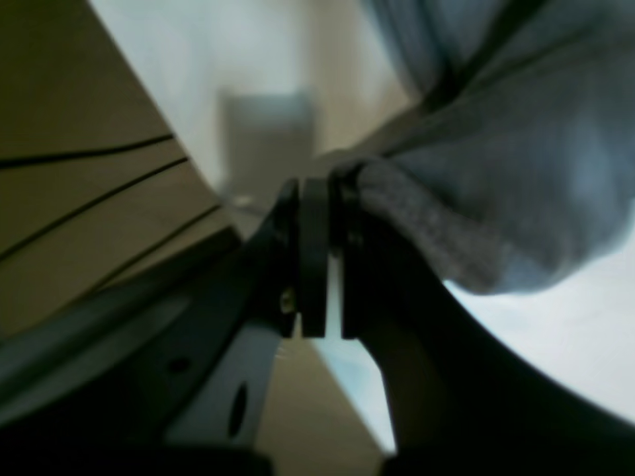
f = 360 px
In this photo, of pixel (60, 198) and pixel (537, 47), the more distant one is pixel (60, 198).
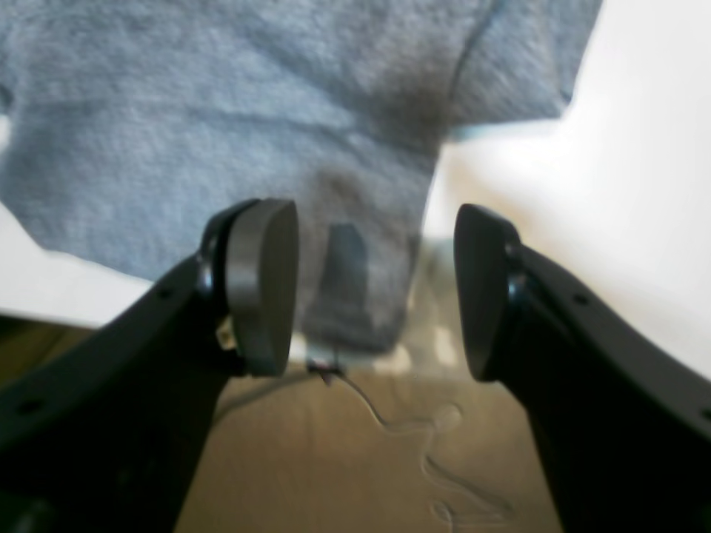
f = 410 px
In this photo, of the sleeve at (347, 274) and pixel (384, 30), the more distant one is the sleeve at (347, 274).
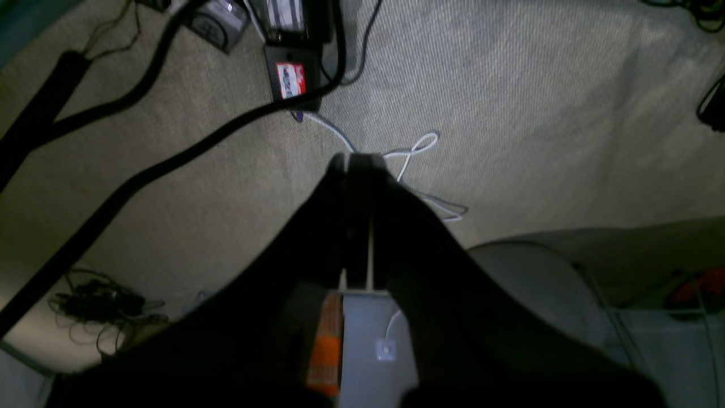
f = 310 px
In this photo, of pixel (516, 233) and the black box at (292, 76), the more distant one is pixel (516, 233).
